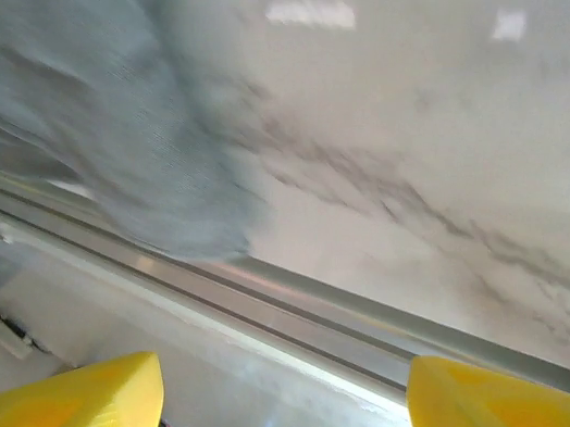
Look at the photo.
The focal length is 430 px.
Operator: between the point at <436, 127> and the point at <197, 341> which is further from camera
Answer in a sentence.
Robot: Between the point at <436, 127> and the point at <197, 341>, the greater distance from the camera belongs to the point at <197, 341>.
Operator: Of the point at <462, 222> and the point at <360, 248>, which is a longer way from the camera? Answer in a sentence.
Robot: Comparing the point at <462, 222> with the point at <360, 248>, the object at greater depth is the point at <360, 248>.
Operator: Check: the point at <531, 57> nearer than 0.044 meters to camera? Answer yes or no.
Robot: no
